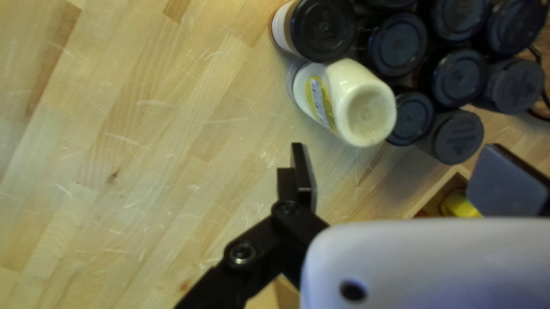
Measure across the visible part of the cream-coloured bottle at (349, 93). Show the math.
Real size: about 4.8 cm
Opposite edges: (325, 128), (367, 69)
Size in pixels = sqrt((367 - 325)^2 + (128 - 69)^2) = 72 px
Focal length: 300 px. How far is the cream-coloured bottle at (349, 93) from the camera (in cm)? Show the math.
Distance = focal length * real size / size in pixels = 300 * 4.8 / 72 = 20.0 cm
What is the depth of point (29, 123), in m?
0.288
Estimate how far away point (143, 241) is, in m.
0.355
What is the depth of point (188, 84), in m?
0.296
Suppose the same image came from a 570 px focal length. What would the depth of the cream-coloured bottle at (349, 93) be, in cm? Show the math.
Distance = focal length * real size / size in pixels = 570 * 4.8 / 72 = 38.0 cm
